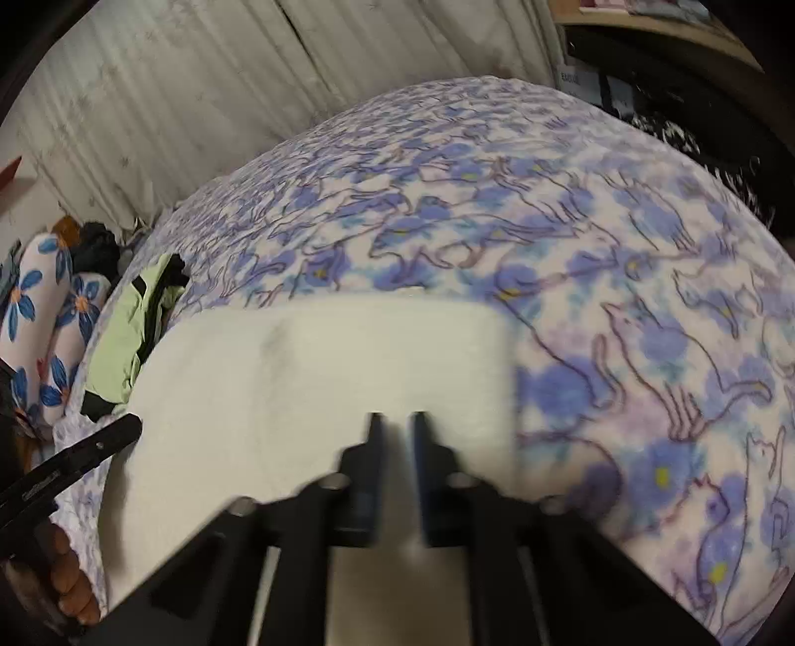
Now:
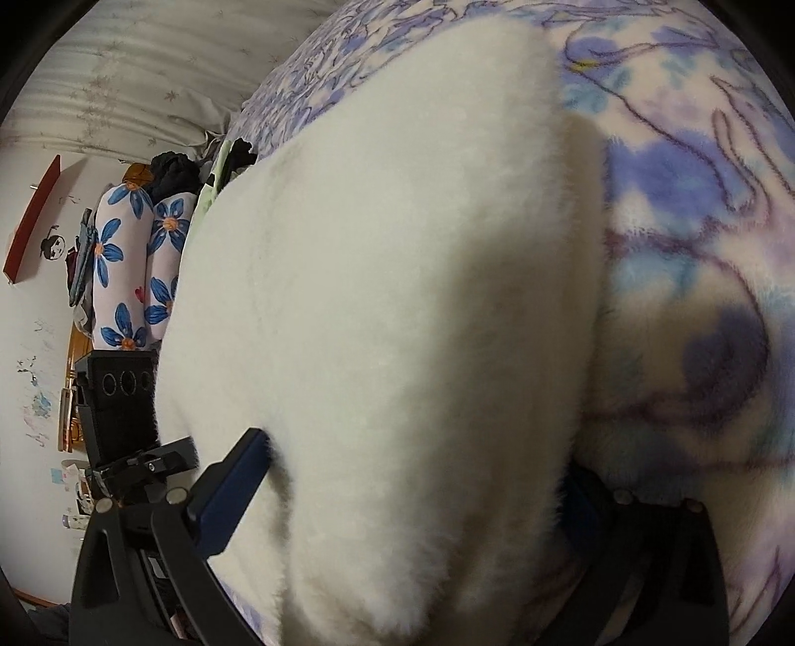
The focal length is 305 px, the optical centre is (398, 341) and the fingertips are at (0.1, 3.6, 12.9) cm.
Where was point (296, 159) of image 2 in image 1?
[285, 340]
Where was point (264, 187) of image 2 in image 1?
[259, 364]
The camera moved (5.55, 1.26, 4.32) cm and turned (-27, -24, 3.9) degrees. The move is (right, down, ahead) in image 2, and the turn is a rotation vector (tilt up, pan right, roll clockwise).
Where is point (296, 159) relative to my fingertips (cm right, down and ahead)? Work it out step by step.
Match in image 1: (285, 340)
Lens distortion: too large to triangulate
Depth ~ 12.4 cm
Right of the camera ~ -5.0 cm
Down from the camera ~ -8.9 cm
From the fingertips = (right, down, depth) - fingertips = (-5.0, -8.9, 12.4) - (0.1, 3.6, 12.9) = (-5.1, -12.5, -0.5) cm
Between the fingers? no
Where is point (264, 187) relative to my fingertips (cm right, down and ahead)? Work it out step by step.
Match in image 1: (259, 364)
Lens distortion: too large to triangulate
Depth ~ 12.9 cm
Right of the camera ~ -6.8 cm
Down from the camera ~ -7.8 cm
From the fingertips = (right, down, depth) - fingertips = (-6.8, -7.8, 12.9) - (0.1, 3.6, 12.9) = (-6.9, -11.4, 0.0) cm
Between the fingers? no
